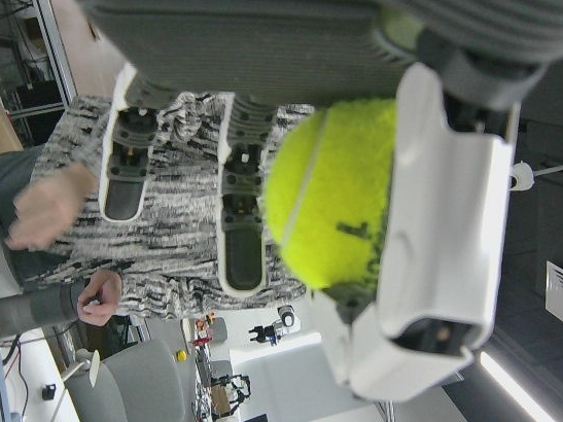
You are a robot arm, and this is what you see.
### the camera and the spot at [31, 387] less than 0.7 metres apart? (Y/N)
N

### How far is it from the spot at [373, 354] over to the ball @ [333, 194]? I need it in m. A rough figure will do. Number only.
0.04

